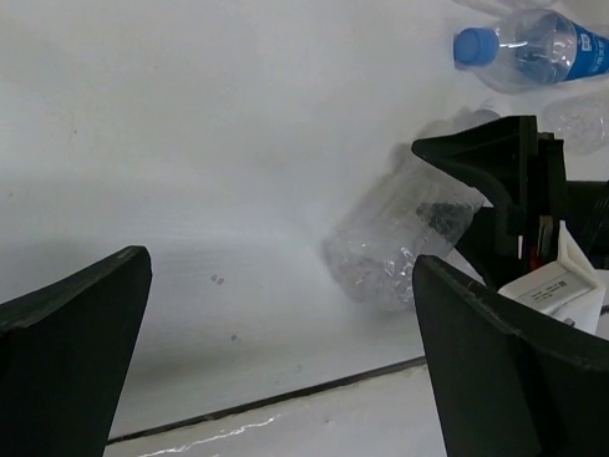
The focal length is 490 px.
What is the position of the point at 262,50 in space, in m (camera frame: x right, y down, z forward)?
(-0.026, -0.110, 0.297)

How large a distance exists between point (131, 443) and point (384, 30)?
0.323m

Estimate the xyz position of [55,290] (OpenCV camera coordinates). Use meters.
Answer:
(-0.053, 0.013, 0.104)

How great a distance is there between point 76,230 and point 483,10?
401 mm

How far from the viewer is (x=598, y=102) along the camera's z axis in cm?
61.8

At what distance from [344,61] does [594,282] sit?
210mm

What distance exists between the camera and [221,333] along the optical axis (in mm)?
302

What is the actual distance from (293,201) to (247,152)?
0.158 feet

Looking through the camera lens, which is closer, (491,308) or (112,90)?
(491,308)

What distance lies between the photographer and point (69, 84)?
0.755 ft

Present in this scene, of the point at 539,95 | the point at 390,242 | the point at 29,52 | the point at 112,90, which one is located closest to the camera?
the point at 29,52

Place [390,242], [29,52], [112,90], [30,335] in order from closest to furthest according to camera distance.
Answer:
[30,335] → [29,52] → [112,90] → [390,242]

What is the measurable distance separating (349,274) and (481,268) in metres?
0.094

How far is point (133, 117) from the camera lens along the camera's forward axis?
252 millimetres

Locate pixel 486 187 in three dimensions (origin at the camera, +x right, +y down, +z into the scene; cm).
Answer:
(11.2, -2.6, 30.2)

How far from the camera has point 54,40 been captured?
223 mm

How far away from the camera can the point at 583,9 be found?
1.909 feet

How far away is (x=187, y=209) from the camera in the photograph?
0.278 m

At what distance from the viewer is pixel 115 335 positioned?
12.4cm

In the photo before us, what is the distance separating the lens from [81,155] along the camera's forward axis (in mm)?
238

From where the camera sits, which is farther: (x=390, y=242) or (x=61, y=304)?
(x=390, y=242)

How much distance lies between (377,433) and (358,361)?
7.0 centimetres
